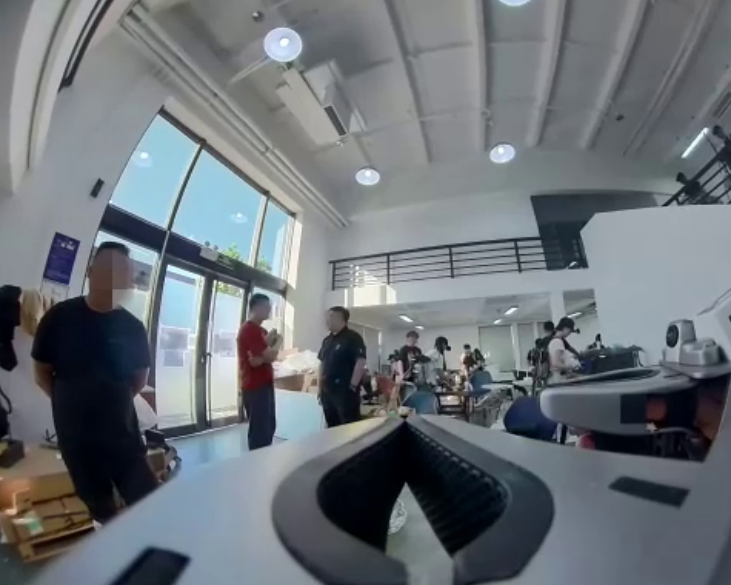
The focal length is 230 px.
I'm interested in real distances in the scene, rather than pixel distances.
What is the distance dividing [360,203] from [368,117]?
214.9 centimetres

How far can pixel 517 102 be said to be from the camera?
3.515 metres

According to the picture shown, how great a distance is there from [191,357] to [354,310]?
3564mm

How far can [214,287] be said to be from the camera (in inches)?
129.35

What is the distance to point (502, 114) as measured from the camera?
3887 millimetres

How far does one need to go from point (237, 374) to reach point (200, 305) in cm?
126.1

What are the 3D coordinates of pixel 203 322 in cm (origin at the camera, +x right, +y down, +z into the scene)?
(-234.6, 40.7, 306.4)

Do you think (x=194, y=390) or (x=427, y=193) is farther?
(x=427, y=193)

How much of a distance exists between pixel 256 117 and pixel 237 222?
75.66 inches

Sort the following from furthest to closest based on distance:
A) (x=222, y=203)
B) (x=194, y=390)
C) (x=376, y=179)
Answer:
(x=376, y=179) > (x=222, y=203) > (x=194, y=390)

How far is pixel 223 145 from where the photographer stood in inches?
124.42

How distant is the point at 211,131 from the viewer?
112.67 inches

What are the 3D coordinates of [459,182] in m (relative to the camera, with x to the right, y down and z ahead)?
(2.219, -2.723, 5.090)

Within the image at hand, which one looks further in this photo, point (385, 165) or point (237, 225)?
point (385, 165)

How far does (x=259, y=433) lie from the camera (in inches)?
76.68

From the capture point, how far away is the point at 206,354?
9.982 ft

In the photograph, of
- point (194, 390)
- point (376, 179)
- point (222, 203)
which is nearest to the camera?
point (194, 390)

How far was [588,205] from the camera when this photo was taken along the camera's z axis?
12.962ft

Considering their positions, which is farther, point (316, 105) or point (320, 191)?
point (320, 191)

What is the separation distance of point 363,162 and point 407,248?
2390mm

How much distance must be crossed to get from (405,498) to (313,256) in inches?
202.41

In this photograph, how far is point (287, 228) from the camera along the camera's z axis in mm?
4964

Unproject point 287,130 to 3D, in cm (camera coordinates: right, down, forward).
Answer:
(-170.9, -338.3, 430.0)
